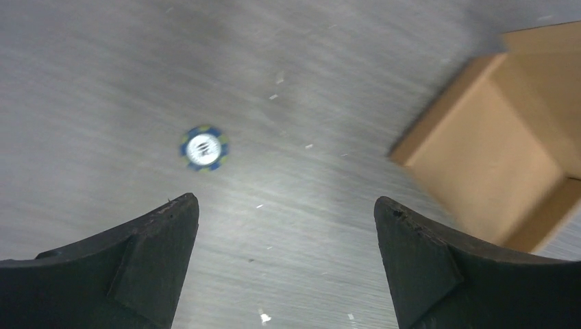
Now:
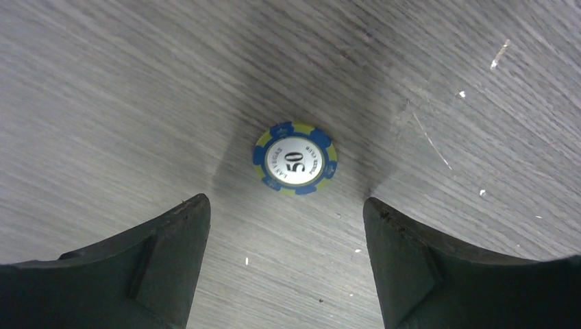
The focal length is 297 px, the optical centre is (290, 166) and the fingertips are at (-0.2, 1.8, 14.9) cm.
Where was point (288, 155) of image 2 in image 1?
[200, 145]
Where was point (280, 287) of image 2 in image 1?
[217, 255]
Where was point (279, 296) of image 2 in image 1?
[219, 265]
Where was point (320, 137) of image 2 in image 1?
[214, 130]
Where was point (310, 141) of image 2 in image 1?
[210, 134]
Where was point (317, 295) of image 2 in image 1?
[246, 255]
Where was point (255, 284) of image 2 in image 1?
[199, 258]
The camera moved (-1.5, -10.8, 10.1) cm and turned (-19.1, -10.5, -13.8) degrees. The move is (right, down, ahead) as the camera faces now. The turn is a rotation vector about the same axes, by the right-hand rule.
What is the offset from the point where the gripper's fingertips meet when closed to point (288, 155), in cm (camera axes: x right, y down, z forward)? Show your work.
Same point in image 1: (200, 145)
Lens distortion: small
Corrected for the turn = (200, 145) rotated by (19.1, 10.5, 13.8) degrees = (272, 26)
Shift in y = 26 − 155 = -129 px
Pixels from centre = 26 − 166 = -140 px
Depth = (focal length × move down − pixels from centre × move ahead) / shift = (297 × (-10.8) − (-140) × 10.1) / (-129) = (-3207.6 − (-1414)) / (-129) = -1793.6 / (-129) = 13.9 cm
Right of the camera = (x − centre x) × depth / focal length = (288 − 290) × 13.9 / 297 = -0.1 cm
Down from the camera = (y − centre y) × depth / focal length = (155 − 166) × 13.9 / 297 = -0.5 cm
From the fingertips = (right, down, depth) − fingertips = (-0.1, -0.5, 13.9) − (-0.2, 1.8, 14.9) = (0.1, -2.3, -1.0) cm
Would closing now pinch that exact spot? no
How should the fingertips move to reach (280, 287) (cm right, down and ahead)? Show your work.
Same point in image 1: (217, 255)
Lens distortion: small
Corrected for the turn = (217, 255) rotated by (19.1, 10.5, 13.8) degrees = (268, 141)
Shift in y = 141 − 287 = -146 px
Pixels from centre = 141 − 166 = -25 px
Depth = (focal length × move down − pixels from centre × move ahead) / shift = (297 × (-10.8) − (-25) × 10.1) / (-146) = (-3207.6 − (-252.5)) / (-146) = -2955.1 / (-146) = 20.2 cm
Right of the camera = (x − centre x) × depth / focal length = (280 − 290) × 20.2 / 297 = -0.7 cm
Down from the camera = (y − centre y) × depth / focal length = (287 − 166) × 20.2 / 297 = 8.2 cm
From the fingertips = (right, down, depth) − fingertips = (-0.7, 8.2, 20.2) − (-0.2, 1.8, 14.9) = (-0.5, 6.4, 5.3) cm
Would closing now pinch that exact spot? no
